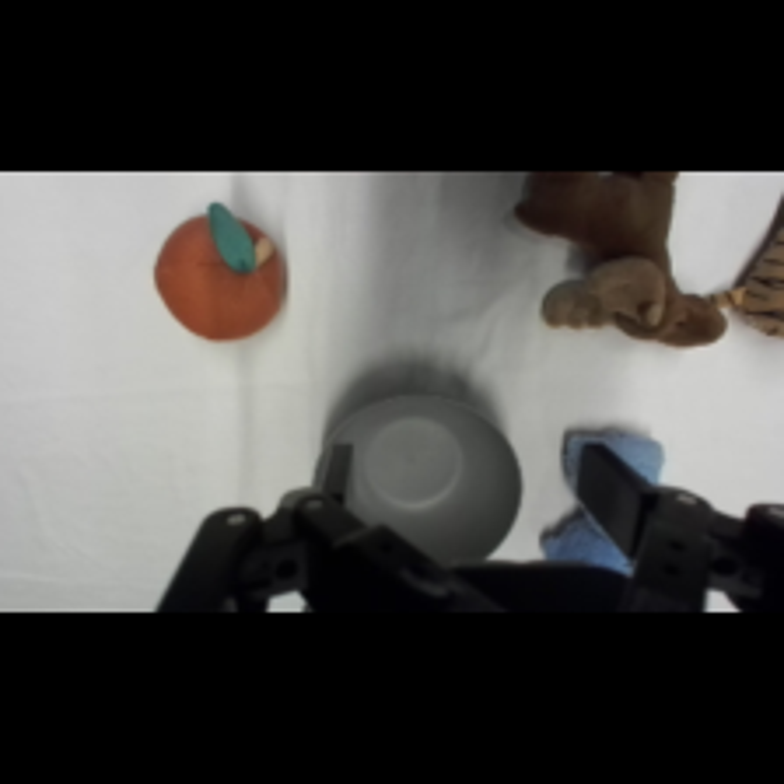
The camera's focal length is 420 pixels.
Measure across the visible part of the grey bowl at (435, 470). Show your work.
True size ~ 16.9 cm
Edges: (344, 425), (513, 517)
Size in pixels = sqrt((513 - 344)**2 + (517 - 425)**2) = 192 px
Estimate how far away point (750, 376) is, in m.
0.388
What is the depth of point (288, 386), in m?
0.396
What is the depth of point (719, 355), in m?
0.383
